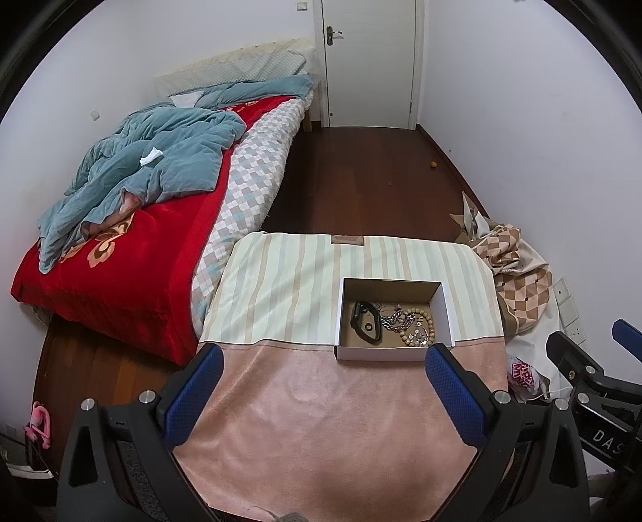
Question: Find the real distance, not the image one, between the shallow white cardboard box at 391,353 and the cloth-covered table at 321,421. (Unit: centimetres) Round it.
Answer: Around 15 centimetres.

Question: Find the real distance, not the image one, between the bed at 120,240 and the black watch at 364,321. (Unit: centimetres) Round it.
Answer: Around 70 centimetres.

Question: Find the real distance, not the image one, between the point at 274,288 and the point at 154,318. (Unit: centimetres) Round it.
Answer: Around 31 centimetres.

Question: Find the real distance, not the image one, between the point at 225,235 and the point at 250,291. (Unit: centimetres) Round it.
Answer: Around 17 centimetres.

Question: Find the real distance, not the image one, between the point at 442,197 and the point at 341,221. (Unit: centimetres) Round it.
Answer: Around 70 centimetres.

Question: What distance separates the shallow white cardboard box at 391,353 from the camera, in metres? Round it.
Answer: Somewhere near 0.35 metres.

